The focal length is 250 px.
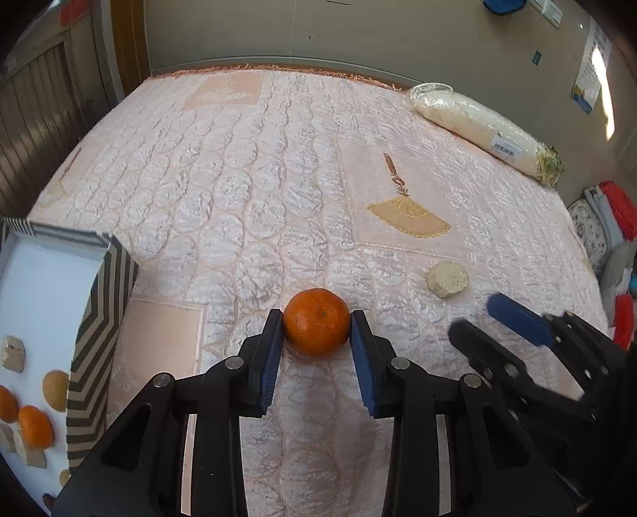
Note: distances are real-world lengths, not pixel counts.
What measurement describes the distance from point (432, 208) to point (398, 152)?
0.080 meters

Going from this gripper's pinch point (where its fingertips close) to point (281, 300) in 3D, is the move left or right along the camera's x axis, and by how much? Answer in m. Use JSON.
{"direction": "left", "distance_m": 0.019}

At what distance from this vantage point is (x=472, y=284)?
16.3 cm

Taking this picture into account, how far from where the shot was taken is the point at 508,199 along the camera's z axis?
0.773ft

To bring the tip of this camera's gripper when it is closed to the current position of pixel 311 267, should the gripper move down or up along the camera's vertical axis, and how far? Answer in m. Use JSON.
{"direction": "up", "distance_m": 0.030}

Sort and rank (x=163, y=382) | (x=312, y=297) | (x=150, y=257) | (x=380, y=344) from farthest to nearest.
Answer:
(x=150, y=257), (x=312, y=297), (x=380, y=344), (x=163, y=382)

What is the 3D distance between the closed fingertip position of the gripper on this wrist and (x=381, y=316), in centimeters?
4.1

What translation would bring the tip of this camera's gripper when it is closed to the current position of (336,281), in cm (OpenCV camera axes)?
(1.3, -2.1, 1.7)

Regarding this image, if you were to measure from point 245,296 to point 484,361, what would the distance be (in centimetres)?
13.6

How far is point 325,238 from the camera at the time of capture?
0.162m

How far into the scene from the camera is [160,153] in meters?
0.188

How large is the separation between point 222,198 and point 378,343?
0.144 meters

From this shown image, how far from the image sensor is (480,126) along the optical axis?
0.251 meters

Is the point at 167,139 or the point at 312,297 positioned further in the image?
the point at 167,139

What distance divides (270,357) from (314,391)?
1.84 inches

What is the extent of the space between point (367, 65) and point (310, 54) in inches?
5.37

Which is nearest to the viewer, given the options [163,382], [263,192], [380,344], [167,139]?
[163,382]

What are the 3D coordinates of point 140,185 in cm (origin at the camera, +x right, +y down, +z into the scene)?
(-15.0, -6.4, 16.6)

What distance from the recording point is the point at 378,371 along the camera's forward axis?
75 millimetres

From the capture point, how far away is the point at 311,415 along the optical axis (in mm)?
107

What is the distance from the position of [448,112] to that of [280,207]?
0.283 meters

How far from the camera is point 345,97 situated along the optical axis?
293 mm

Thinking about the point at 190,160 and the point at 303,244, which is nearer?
the point at 303,244

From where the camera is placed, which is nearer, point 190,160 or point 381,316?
point 381,316

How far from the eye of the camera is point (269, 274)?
5.64 inches

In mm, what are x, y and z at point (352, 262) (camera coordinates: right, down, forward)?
(24, 2, 156)

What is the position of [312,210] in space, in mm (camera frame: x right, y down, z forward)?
(-2, -35, 173)
